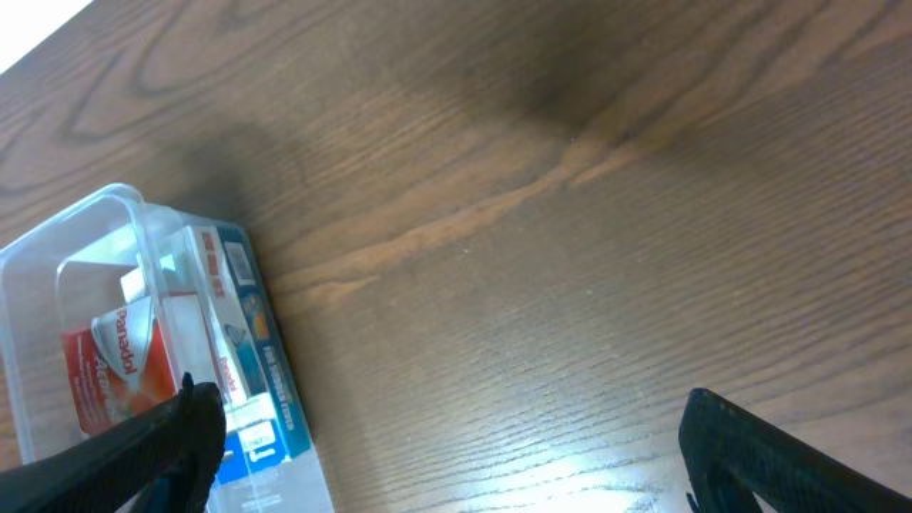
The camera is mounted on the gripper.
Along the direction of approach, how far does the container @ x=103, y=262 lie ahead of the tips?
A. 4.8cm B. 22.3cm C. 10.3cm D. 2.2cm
B.
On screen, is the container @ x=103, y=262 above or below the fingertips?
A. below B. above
B.
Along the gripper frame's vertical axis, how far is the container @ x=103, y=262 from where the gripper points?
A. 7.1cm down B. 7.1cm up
A.
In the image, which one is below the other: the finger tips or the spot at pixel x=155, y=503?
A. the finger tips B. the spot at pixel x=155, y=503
B.
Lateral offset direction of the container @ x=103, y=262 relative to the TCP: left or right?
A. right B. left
B.
